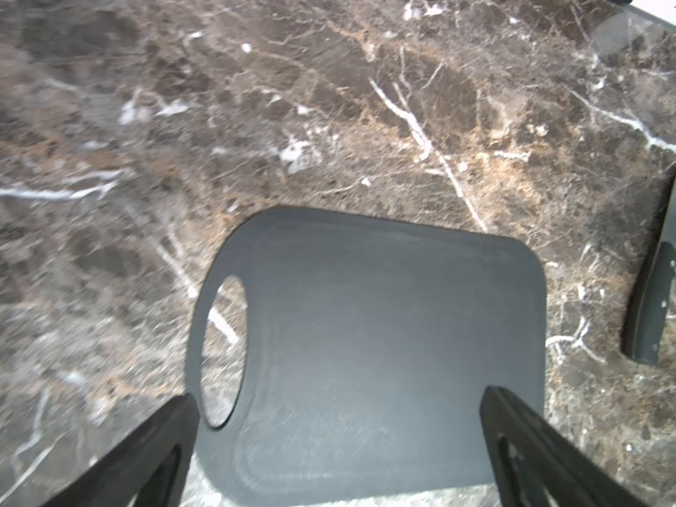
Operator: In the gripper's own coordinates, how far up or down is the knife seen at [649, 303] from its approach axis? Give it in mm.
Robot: Down by 94 millimeters.
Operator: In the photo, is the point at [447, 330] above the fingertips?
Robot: Yes.
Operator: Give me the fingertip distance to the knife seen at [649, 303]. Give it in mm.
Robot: 386 millimeters.
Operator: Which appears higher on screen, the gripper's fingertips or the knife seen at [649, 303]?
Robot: The knife seen at [649, 303].
